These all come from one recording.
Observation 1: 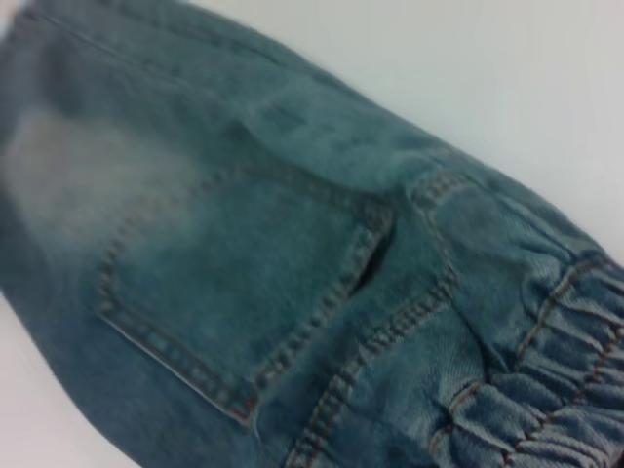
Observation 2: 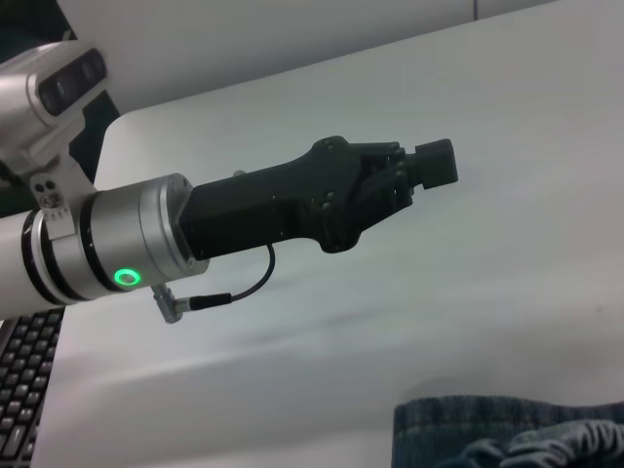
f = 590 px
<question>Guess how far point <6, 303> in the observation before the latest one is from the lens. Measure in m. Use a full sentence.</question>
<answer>The z-distance from the camera to point <6, 303> in the observation before the latest one is 0.342 m.</answer>
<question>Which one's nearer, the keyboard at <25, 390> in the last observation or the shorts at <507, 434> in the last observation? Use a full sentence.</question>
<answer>Between the keyboard at <25, 390> in the last observation and the shorts at <507, 434> in the last observation, the lens is nearest to the shorts.</answer>
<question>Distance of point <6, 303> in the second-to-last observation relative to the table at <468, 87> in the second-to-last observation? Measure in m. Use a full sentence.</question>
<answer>The vector from the table at <468, 87> in the second-to-last observation to point <6, 303> in the second-to-last observation has a length of 0.286 m.</answer>
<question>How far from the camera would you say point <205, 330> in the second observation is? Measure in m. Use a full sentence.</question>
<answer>Along the camera's viewing axis, point <205, 330> in the second observation is 0.403 m out.</answer>
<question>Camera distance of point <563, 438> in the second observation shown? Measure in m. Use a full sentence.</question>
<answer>Point <563, 438> in the second observation shown appears at a camera distance of 0.278 m.</answer>
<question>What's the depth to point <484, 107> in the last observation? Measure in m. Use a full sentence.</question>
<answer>Point <484, 107> in the last observation sits 0.496 m from the camera.</answer>
